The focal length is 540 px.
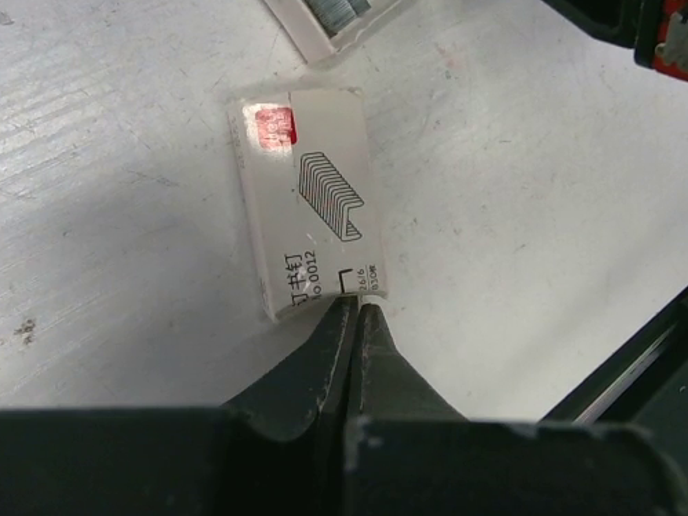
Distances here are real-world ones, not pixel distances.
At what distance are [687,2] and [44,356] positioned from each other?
0.139 m

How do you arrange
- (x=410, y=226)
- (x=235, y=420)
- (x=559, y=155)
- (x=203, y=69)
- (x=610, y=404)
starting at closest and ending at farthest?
(x=235, y=420)
(x=203, y=69)
(x=410, y=226)
(x=559, y=155)
(x=610, y=404)

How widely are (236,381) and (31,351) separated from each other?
47 mm

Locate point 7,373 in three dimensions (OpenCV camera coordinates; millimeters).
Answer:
(-73, 25, 121)

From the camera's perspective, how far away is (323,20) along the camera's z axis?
13.3cm

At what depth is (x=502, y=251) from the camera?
0.573 ft

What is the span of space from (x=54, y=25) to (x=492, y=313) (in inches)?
5.60

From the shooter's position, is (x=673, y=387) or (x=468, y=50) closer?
(x=468, y=50)

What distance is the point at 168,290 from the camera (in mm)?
133

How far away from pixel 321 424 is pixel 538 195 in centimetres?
13.5

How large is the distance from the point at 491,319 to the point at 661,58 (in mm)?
106

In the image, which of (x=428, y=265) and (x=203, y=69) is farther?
(x=428, y=265)

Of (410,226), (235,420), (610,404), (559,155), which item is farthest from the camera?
(610,404)

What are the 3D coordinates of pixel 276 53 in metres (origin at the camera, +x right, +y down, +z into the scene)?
(-0.017, -0.052, 0.138)

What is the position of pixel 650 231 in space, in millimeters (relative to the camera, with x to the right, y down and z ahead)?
(120, -11, 205)

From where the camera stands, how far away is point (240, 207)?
0.139m

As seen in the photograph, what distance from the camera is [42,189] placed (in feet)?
0.395

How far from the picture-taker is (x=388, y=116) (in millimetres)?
153

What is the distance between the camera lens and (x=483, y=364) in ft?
0.577

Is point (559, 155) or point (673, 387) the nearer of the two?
point (559, 155)

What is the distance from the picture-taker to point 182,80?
130mm

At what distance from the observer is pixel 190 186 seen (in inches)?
5.24

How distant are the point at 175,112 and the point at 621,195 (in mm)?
158
